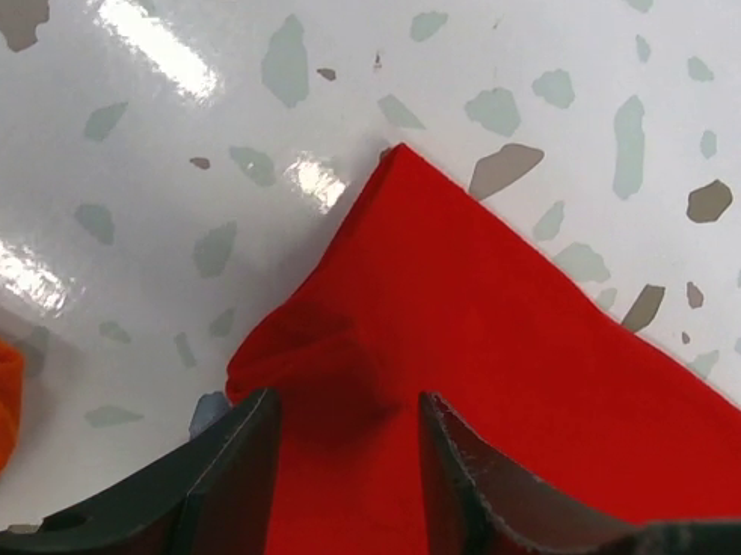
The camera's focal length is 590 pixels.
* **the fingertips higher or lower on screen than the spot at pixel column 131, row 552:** higher
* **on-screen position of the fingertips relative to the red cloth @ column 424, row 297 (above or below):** below
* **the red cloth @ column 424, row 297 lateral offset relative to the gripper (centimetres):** 2 right
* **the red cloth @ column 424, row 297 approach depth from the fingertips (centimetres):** 4
